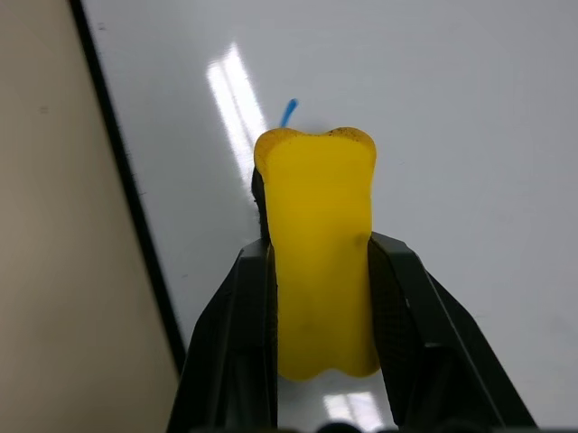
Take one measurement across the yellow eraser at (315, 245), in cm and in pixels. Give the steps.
Actual size ≈ 6.4 cm
Edges: (314, 135), (318, 373)
Size in the image = sqrt((318 - 314)^2 + (373 - 135)^2) = 238 px
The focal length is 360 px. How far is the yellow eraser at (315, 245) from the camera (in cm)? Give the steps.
Depth = focal length * actual size / size in the image = 360 * 6.4 / 238 = 9.7 cm
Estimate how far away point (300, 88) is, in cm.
12.5
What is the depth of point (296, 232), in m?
0.093
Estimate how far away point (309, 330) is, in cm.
9.0
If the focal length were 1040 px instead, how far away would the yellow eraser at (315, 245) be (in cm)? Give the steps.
Depth = focal length * actual size / size in the image = 1040 * 6.4 / 238 = 28.0 cm
